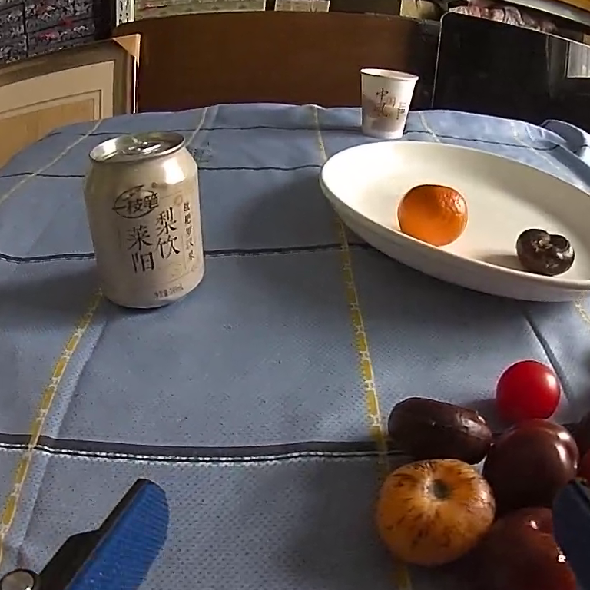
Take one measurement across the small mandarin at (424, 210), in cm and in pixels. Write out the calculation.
Physical size ≈ 4.7 cm
Edge pixels: (398, 202), (466, 224)
Size in pixels = √((466 − 398)² + (224 − 202)²) = 71 px
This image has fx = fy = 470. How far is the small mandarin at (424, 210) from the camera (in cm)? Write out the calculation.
Depth = focal length × physical size / size in pixels = 470 × 4.7 / 71 = 31.1 cm
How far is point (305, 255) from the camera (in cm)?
30.9
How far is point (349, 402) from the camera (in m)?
0.216
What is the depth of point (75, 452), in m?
0.175
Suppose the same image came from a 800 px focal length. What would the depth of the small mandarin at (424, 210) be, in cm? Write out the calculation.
Depth = focal length × physical size / size in pixels = 800 × 4.7 / 71 = 53.0 cm
